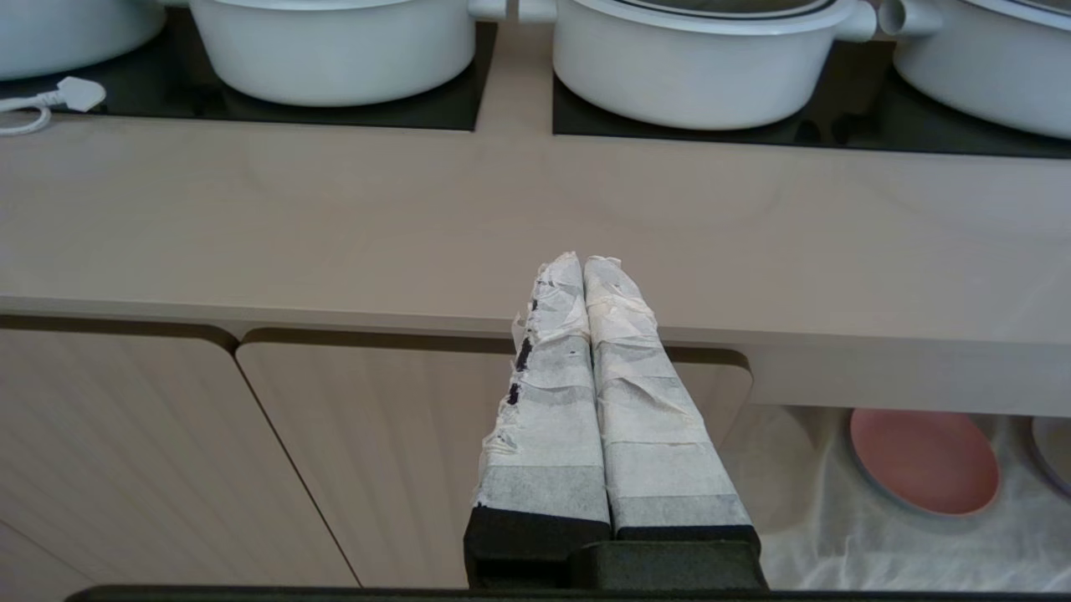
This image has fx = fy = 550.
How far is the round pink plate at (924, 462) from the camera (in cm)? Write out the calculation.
True size ≈ 19.0 cm
Edge pixels: (859, 460), (998, 465)
Size in pixels = √((998 − 859)² + (465 − 460)²) = 139 px
Distance from the camera = focal length × true size ÷ size in pixels = 550 × 19.0 ÷ 139 = 75.2 cm
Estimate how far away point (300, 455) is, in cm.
51.9
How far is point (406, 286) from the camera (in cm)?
40.8
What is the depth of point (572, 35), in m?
0.586
